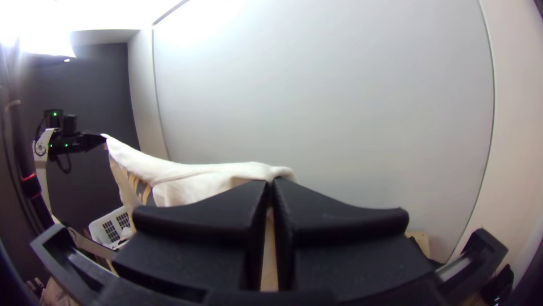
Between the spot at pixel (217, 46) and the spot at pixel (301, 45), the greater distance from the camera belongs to the spot at pixel (217, 46).
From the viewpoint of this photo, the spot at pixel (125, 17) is 0.96 metres away.
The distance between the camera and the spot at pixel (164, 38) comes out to 1.06 metres.
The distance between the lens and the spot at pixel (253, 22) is 0.76 metres.
